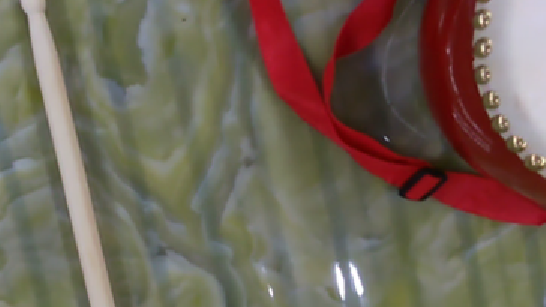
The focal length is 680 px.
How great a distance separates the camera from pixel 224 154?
437 millimetres

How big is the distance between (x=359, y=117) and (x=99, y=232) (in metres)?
0.184

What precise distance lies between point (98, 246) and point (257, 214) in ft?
0.344

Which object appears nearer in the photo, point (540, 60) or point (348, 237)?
point (540, 60)

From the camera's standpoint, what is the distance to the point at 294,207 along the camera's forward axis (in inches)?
17.43

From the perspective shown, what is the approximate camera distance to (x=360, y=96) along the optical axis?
0.441 meters

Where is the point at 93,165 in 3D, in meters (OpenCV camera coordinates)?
(-0.116, 0.008, 0.431)

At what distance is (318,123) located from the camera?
427 millimetres

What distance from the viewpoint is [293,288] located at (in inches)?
17.57

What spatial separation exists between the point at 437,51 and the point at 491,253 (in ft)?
0.494

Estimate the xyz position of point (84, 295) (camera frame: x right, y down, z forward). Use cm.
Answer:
(-12.4, 9.4, 43.5)

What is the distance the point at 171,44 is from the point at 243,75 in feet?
0.163

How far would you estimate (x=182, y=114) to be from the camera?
1.421ft

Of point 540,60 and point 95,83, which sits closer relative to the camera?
point 540,60

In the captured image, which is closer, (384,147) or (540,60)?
(540,60)

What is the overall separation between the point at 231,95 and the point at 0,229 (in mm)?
174

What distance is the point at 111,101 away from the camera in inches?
16.90

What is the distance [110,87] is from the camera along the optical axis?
428 millimetres

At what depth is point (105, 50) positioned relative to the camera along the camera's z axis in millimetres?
427

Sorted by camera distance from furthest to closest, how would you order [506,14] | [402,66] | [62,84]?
[402,66] > [62,84] > [506,14]

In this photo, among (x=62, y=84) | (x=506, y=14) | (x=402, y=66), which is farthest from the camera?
(x=402, y=66)

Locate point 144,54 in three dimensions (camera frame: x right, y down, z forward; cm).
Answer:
(-8.1, -6.3, 42.9)

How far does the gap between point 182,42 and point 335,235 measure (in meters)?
0.159
